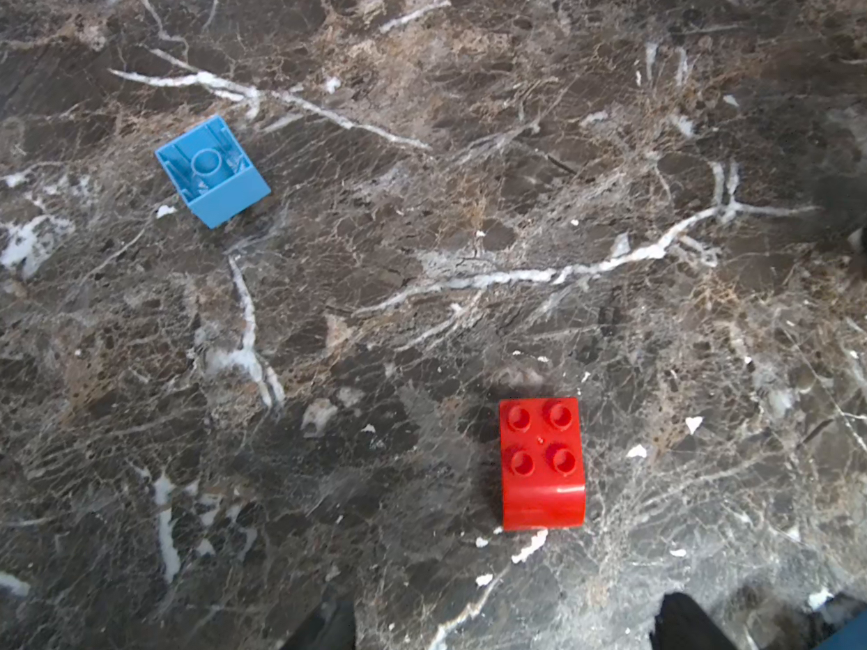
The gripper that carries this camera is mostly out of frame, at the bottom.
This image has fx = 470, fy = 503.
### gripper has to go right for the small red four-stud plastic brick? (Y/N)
Y.

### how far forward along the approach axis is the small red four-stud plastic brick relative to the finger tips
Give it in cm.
About 8.0 centimetres.

